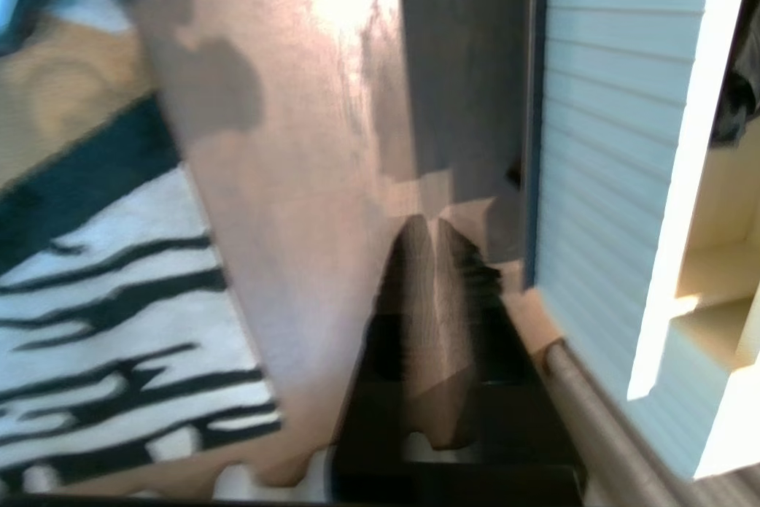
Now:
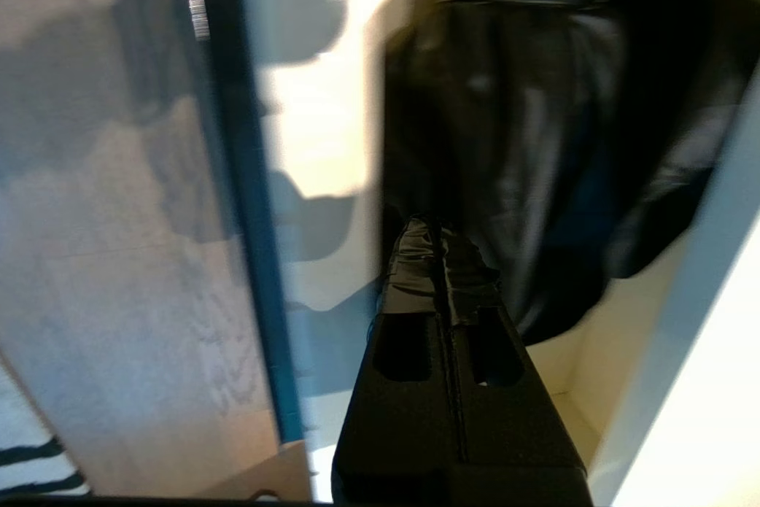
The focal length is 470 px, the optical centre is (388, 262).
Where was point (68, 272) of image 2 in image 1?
[285, 213]
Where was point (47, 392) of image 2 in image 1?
[260, 321]
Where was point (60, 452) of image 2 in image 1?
[262, 379]
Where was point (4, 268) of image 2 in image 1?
[242, 210]
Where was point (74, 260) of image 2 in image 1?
[289, 203]
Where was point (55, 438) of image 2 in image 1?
[260, 366]
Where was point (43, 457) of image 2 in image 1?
[251, 382]
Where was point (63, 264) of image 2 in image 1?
[281, 206]
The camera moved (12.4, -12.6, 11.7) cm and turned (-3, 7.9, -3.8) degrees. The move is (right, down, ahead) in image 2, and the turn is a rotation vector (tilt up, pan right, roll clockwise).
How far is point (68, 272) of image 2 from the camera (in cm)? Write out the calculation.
Same point in image 1: (285, 213)
Lens distortion: small
With the camera's turn undone = (285, 213) rotated by (3, -7.9, 3.8) degrees = (218, 176)
Shift in x = 218 − 68 = 150 px
Pixels from centre = 218 − 388 = -170 px
Depth = (focal length × move right − pixels from centre × move ahead) ÷ shift = (470 × 12.4 − (-170) × 11.7) ÷ 150 = (5828 − (-1989)) ÷ 150 = 7817 ÷ 150 = 52.1 cm
